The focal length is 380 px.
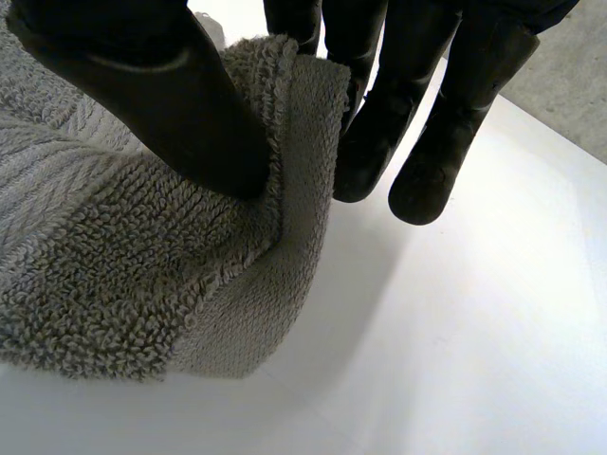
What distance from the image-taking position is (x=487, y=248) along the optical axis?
0.217 meters

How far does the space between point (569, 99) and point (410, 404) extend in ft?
1.746

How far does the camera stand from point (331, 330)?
137 millimetres

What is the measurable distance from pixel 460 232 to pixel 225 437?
0.170 meters

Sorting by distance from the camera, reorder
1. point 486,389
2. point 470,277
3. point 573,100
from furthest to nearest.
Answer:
point 573,100
point 470,277
point 486,389

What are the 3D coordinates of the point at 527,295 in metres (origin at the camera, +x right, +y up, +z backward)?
(0.125, -0.039, -0.204)

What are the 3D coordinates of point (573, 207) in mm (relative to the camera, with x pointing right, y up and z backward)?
(244, 15, -330)

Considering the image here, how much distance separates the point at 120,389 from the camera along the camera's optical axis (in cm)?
9.9

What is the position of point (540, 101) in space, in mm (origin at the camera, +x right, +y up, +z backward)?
(329, 168, -507)

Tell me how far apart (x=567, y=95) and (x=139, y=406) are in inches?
23.56

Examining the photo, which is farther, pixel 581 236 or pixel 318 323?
pixel 581 236

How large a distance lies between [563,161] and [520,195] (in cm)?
18.7

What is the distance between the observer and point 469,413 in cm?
13.9

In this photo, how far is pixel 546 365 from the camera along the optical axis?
174mm

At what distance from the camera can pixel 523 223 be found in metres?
0.262

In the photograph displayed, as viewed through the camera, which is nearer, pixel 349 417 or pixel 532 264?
pixel 349 417

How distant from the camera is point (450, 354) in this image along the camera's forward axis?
15.3 centimetres

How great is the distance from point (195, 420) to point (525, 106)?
1.913 feet

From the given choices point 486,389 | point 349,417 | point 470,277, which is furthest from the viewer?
point 470,277

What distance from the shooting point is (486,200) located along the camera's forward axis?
0.851ft

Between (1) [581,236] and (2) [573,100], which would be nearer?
(1) [581,236]

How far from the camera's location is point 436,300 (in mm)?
170

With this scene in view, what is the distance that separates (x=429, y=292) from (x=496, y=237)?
0.293 ft
